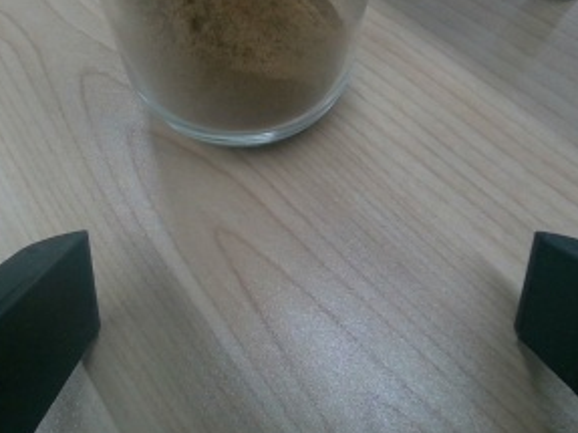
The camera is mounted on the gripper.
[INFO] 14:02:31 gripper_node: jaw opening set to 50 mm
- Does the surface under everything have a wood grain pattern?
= Yes, it does.
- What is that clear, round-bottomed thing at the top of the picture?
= It is a glass container, like a jar or cup, with brown powder inside.
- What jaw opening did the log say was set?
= The log says the jaw opening was set to 50 mm.
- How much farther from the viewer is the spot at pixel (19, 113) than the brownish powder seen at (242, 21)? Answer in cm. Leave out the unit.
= 4.2
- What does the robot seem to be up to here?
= Possibly reaching for a glass container
